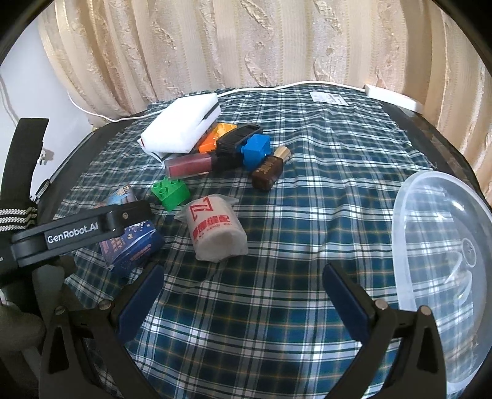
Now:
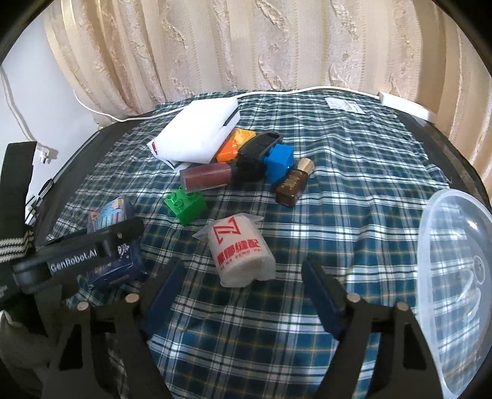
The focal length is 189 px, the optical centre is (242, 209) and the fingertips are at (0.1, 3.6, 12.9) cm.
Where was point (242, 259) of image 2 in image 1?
[213, 232]
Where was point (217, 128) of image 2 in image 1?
[197, 122]
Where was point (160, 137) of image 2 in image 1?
[145, 132]
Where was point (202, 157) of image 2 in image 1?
[182, 148]
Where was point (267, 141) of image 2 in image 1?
[246, 132]
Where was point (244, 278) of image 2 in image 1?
[216, 252]
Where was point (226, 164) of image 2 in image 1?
[207, 154]
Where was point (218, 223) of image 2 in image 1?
[194, 203]
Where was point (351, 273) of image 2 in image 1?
[324, 250]
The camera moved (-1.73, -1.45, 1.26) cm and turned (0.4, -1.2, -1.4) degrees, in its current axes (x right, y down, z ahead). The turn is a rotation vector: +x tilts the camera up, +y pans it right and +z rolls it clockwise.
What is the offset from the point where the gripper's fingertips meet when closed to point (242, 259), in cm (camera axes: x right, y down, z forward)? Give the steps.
Match in image 1: (213, 232)
Lens distortion: small
With the camera's turn undone = (213, 232) rotated by (-0.4, 1.2, 1.4) degrees = (216, 233)
Disparity in x = 216 - 242 = -26 px
Pixels from centre = 216 - 242 = -26 px
Depth = (focal length * move right - pixels from centre * move ahead) / disparity = (189 * (-1.73) - (-26) * 1.26) / (-26) = (-326.97 - (-32.76)) / (-26) = -294.21 / (-26) = 11.3 cm
Right of the camera = (x - centre x) * depth / focal length = (242 - 242) * 11.3 / 189 = 0.0 cm
Down from the camera = (y - centre y) * depth / focal length = (259 - 209) * 11.3 / 189 = 3.0 cm
Offset = (right, down, depth) - fingertips = (0.0, 3.0, 11.3) - (0.1, 3.6, 12.9) = (-0.1, -0.6, -1.6) cm
Between the fingers? yes
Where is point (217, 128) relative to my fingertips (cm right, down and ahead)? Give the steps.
Match in image 1: (197, 122)
Lens distortion: too large to triangulate
Depth ≈ 16.0 cm
Right of the camera ≈ -2.3 cm
Down from the camera ≈ -7.4 cm
Offset = (right, down, depth) - fingertips = (-2.3, -7.4, 16.0) - (0.1, 3.6, 12.9) = (-2.4, -11.0, 3.1) cm
Between the fingers? no
